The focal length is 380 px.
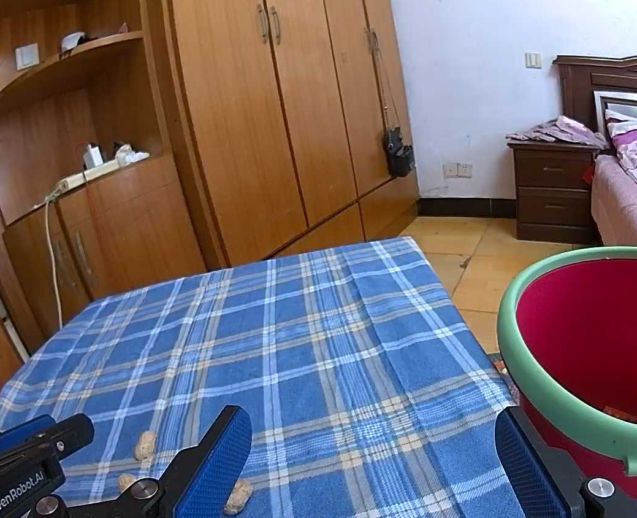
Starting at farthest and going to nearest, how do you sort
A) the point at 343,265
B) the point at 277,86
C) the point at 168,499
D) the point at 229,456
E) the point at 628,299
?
the point at 277,86 > the point at 343,265 > the point at 628,299 > the point at 229,456 > the point at 168,499

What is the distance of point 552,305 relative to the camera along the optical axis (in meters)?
0.33

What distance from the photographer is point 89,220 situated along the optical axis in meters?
0.84

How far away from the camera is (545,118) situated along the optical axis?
1734 millimetres

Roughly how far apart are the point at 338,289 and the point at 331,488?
0.844 feet

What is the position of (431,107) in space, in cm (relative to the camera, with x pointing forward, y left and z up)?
(207.1, -63.5, 92.5)

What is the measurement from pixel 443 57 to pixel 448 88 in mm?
194

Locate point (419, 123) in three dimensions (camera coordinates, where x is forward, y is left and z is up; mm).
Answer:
(2153, -584, 837)

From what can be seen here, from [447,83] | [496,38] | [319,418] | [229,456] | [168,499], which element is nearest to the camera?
[168,499]

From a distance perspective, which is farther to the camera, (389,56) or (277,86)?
(389,56)

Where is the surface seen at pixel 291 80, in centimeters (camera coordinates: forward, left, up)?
(124.8, 11.4, 63.7)

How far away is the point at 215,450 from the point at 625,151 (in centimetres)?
186.8

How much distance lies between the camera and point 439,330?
0.31 metres

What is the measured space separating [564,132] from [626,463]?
1.87m

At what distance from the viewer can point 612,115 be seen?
4.518 feet

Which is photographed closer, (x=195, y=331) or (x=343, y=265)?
(x=195, y=331)

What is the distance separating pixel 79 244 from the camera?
84.0cm

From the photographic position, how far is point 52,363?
0.42 m

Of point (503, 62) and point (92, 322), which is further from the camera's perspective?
point (503, 62)

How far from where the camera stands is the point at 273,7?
1117 millimetres

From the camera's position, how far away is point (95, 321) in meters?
0.51

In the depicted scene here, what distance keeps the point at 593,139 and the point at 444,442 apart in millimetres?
1887

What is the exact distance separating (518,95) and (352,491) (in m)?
2.18
